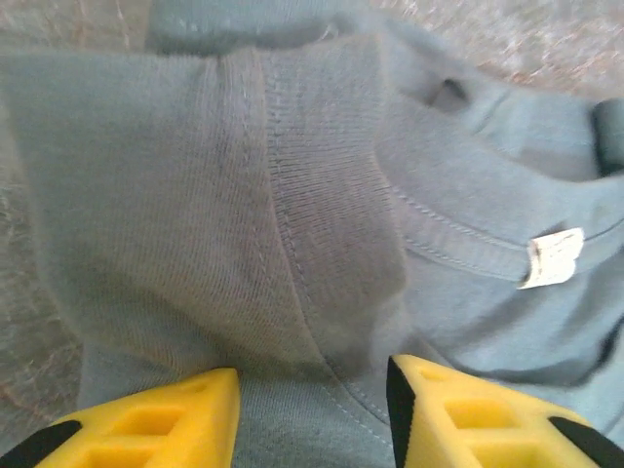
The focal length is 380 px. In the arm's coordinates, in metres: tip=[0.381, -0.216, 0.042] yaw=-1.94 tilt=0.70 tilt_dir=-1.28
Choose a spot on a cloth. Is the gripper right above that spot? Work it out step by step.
Cloth: at (287, 210)
Going straight down, the gripper lands at: (312, 376)
Gap right in the picture ≈ -0.011 m
Gap up in the picture ≈ 0.041 m
Picture right, in the arm's axes = (cos(yaw), sin(yaw)) = (cos(-1.94), sin(-1.94)) = (-0.361, -0.933)
Picture up, in the arm's axes = (-sin(yaw), cos(yaw)) = (0.933, -0.361)
Move = gap right × picture right + gap up × picture up = -0.011 × (-0.361, -0.933) + 0.041 × (0.933, -0.361) = (0.042, -0.005) m
New position = tip + move = (0.381, -0.216) + (0.042, -0.005) = (0.423, -0.221) m
Distance to move = √(0.042² + (-0.005)²) = 0.042 m
Lined up (within 0.02 m)? 0.042 ≥ 0.02, so no
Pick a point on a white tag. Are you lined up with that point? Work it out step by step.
White tag: at (553, 253)
Going straight down, the gripper lands at: (312, 376)
Gap right in the picture ≈ 0.099 m
Gap up in the picture ≈ 0.024 m
Picture right, in the arm's axes = (cos(yaw), sin(yaw)) = (cos(-1.94), sin(-1.94)) = (-0.361, -0.933)
Picture up, in the arm's axes = (-sin(yaw), cos(yaw)) = (0.933, -0.361)
Move = gap right × picture right + gap up × picture up = 0.099 × (-0.361, -0.933) + 0.024 × (0.933, -0.361) = (-0.013, -0.101) m
New position = tip + move = (0.381, -0.216) + (-0.013, -0.101) = (0.368, -0.317) m
Distance to move = √((-0.013)² + (-0.101)²) = 0.102 m
Lined up (within 0.02 m)? 0.102 ≥ 0.02, so no
